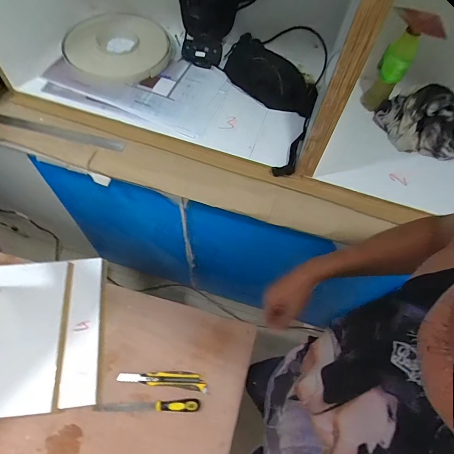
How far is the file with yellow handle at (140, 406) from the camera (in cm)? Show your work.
Edge pixels: (93, 406), (201, 406)
Actual span ≈ 25.8 cm
Apparent span = 201 - 93 = 108 px
Focal length ≈ 340 px
Distance = focal length * actual span / apparent span = 340 * 25.8 / 108 = 81.2 cm
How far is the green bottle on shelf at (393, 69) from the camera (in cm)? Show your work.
Edge pixels: (412, 31), (367, 111)
Actual span ≈ 20.3 cm
Apparent span = sqrt((412 - 367)^2 + (111 - 31)^2) = 92 px
Distance = focal length * actual span / apparent span = 340 * 20.3 / 92 = 75.0 cm
